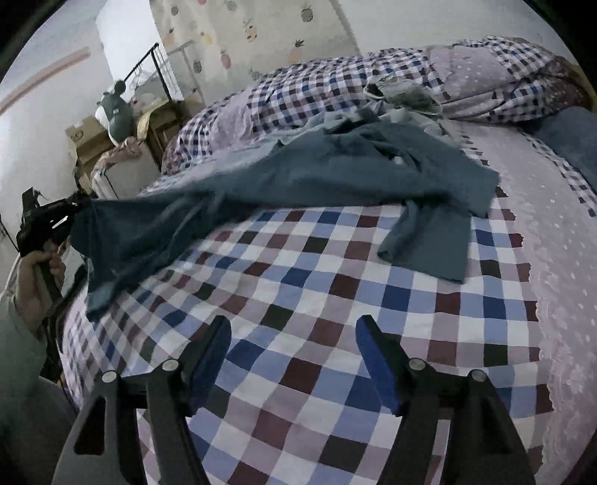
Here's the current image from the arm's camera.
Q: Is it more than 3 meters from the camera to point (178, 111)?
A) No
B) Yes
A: A
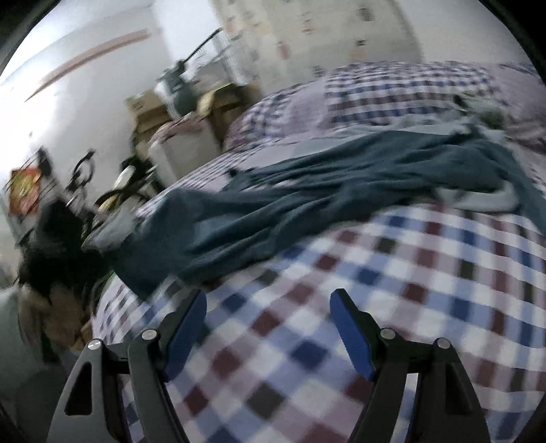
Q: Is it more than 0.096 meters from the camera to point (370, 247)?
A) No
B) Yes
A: B
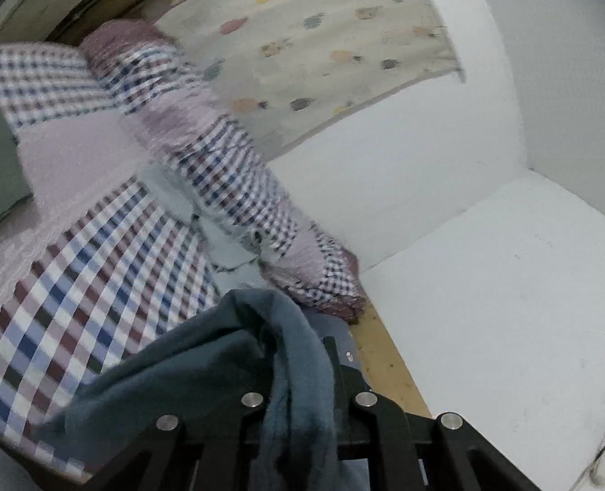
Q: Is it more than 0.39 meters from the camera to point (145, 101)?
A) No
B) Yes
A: B
